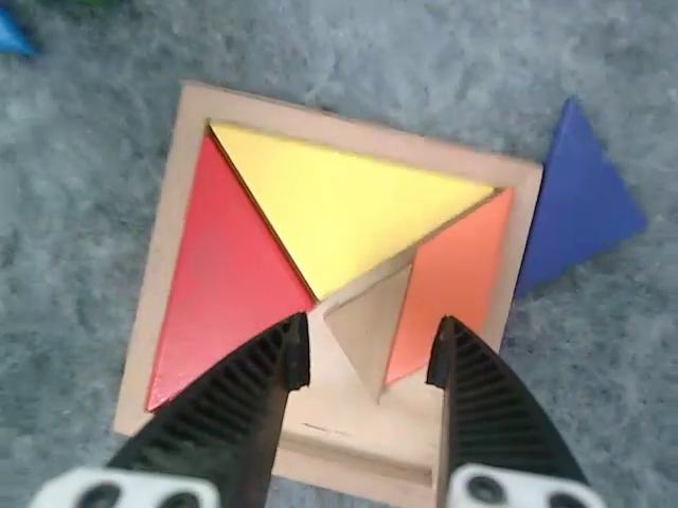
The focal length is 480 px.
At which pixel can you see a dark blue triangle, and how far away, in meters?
(577, 206), 0.156 meters

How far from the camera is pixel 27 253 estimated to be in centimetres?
17.7

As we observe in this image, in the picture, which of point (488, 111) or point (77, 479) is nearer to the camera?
point (77, 479)

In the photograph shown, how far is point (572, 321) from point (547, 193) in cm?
4.6

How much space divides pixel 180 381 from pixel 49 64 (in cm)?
12.3

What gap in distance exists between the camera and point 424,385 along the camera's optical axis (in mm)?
167

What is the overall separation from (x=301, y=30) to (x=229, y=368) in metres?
0.121

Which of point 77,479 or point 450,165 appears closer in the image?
point 77,479

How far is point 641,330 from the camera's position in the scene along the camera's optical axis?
164mm

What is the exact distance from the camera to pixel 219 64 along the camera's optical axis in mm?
169

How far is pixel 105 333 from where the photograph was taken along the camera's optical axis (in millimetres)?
175

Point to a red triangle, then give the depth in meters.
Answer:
[222, 279], 0.164 meters

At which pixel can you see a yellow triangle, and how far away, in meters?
(339, 201), 0.160 meters

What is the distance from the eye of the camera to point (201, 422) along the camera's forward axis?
0.289 feet

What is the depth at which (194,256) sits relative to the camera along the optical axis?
6.51 inches

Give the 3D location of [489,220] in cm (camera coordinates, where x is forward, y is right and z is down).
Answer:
(15.7, 5.1, -0.9)

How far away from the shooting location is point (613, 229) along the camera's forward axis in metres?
0.156

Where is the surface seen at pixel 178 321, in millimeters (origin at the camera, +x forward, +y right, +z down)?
(167, -54, 25)

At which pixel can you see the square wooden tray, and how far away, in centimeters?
(190, 128), 16.4 centimeters

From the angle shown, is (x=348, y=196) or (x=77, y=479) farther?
(x=348, y=196)

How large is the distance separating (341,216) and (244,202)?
34 mm
